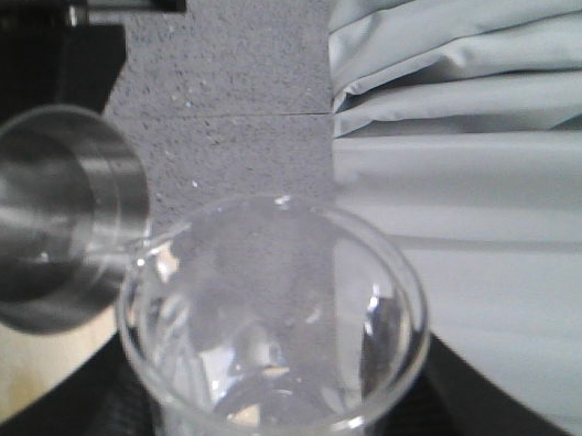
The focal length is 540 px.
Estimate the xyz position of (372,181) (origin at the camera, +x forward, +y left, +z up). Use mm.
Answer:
(577, -87, 40)

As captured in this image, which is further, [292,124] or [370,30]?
[370,30]

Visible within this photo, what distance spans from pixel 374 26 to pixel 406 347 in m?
0.505

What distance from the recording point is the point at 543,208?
518 mm

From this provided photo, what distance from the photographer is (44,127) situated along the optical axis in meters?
0.108

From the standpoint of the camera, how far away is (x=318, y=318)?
11.6cm

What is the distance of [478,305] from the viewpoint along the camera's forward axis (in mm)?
562

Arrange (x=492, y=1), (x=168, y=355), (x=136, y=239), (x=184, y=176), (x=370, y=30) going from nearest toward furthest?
(x=168, y=355), (x=136, y=239), (x=184, y=176), (x=492, y=1), (x=370, y=30)

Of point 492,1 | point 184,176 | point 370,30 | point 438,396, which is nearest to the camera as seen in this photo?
point 438,396

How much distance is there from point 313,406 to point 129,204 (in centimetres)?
6.5

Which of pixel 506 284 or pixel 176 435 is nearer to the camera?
pixel 176 435

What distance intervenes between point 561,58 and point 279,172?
0.252 meters

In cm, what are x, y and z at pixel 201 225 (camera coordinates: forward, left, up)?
(10.3, 1.7, -0.1)

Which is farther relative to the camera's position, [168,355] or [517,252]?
[517,252]

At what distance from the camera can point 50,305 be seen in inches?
4.57

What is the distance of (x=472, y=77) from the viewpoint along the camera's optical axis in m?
0.491

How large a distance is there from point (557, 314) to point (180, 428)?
1.701 feet

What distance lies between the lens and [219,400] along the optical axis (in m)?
0.126

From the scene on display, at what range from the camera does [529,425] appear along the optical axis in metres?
0.073

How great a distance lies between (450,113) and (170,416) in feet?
1.541

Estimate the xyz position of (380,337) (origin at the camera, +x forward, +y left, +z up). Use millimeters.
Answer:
(106, -17, -23)

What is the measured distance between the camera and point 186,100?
1.251 feet

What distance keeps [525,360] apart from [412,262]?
0.467 feet
